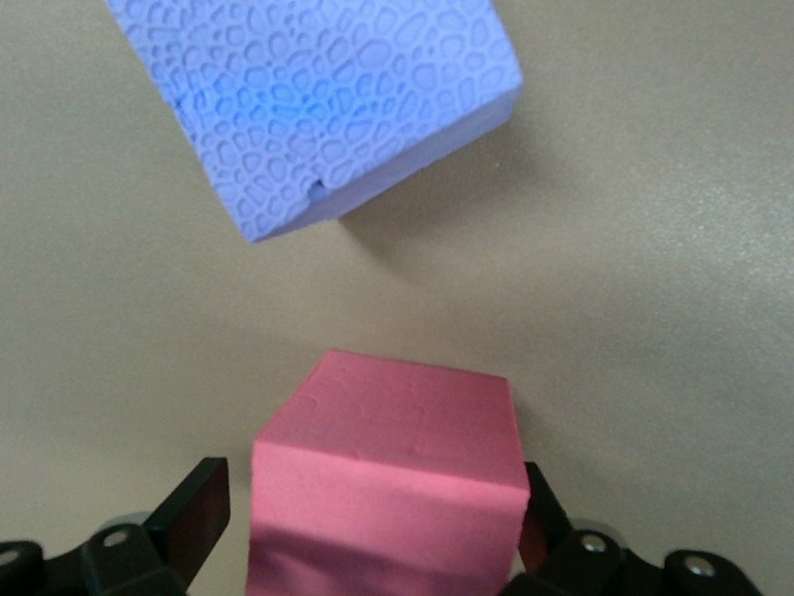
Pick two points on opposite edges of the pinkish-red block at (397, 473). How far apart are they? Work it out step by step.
Real size: about 5.9 cm
Opposite edges: (253, 473), (525, 473)
Size in pixels = 525 - 253 = 272 px
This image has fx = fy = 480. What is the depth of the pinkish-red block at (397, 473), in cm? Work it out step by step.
Distance = focal length * real size / size in pixels = 480 * 5.9 / 272 = 10.4 cm
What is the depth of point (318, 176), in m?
0.086
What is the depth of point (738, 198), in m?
0.133
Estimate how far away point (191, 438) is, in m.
0.176
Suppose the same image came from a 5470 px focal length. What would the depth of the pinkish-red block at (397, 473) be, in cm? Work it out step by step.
Distance = focal length * real size / size in pixels = 5470 * 5.9 / 272 = 118.7 cm
